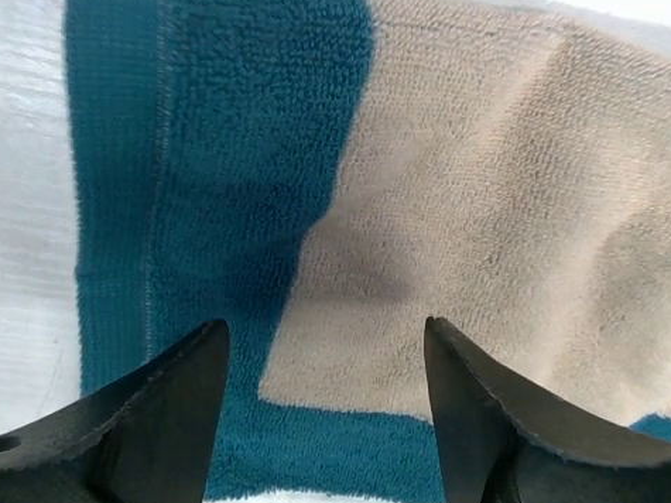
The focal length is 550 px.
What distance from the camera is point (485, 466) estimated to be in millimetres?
88

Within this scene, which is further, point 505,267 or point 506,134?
point 505,267

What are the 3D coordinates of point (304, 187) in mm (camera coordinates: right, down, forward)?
(-8, -17, 142)

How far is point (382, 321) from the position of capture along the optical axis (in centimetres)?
17.1

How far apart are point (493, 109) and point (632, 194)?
56 millimetres

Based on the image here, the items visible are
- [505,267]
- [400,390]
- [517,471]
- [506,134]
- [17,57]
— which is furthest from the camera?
[400,390]

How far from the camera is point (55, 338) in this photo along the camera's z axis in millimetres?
163

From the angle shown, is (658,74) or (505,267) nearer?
(658,74)

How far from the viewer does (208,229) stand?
0.143 m

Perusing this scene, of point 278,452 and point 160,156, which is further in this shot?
point 278,452

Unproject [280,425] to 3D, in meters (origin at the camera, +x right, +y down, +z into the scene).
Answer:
(-0.018, 0.058, 0.187)

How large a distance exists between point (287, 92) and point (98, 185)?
0.053 m

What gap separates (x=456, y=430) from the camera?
4.28 inches

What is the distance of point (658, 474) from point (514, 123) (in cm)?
11.5

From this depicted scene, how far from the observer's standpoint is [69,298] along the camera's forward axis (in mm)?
156

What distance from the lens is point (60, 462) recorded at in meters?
0.064

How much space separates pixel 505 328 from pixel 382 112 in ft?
0.286

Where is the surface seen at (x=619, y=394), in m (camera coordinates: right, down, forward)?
(0.109, 0.055, 0.208)

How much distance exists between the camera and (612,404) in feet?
0.690

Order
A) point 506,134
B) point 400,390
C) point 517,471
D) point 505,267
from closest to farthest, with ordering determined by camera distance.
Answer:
1. point 517,471
2. point 506,134
3. point 505,267
4. point 400,390

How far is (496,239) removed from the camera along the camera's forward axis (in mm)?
161

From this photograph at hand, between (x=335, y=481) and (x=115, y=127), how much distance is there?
0.478ft

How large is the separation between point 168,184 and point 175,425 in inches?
2.35
